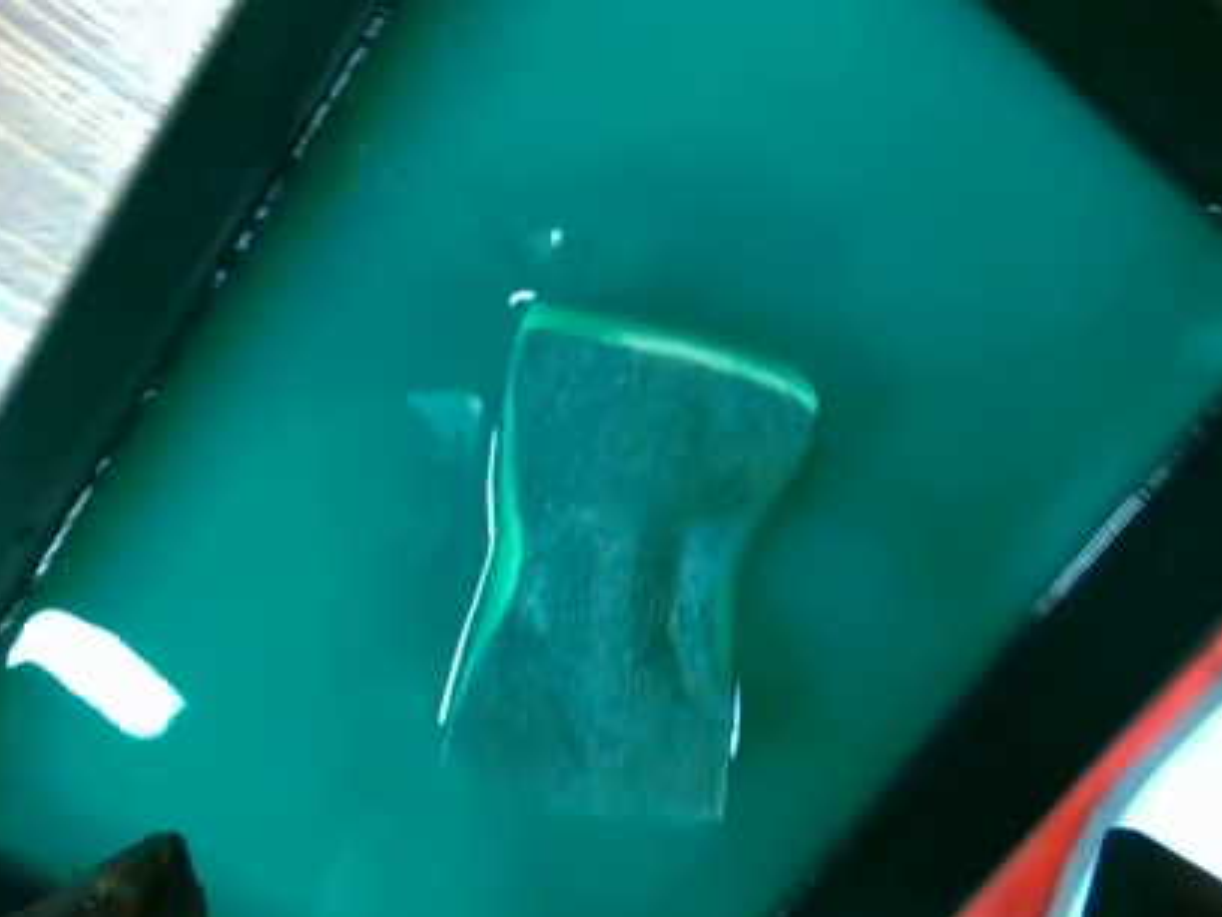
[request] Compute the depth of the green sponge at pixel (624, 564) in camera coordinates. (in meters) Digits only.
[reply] 0.176
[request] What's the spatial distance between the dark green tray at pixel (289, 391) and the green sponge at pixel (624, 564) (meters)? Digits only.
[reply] 0.074
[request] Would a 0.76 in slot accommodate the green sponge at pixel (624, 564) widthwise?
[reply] no
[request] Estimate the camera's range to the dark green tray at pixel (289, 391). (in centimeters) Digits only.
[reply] 18.7
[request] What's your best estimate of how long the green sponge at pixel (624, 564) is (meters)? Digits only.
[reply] 0.090
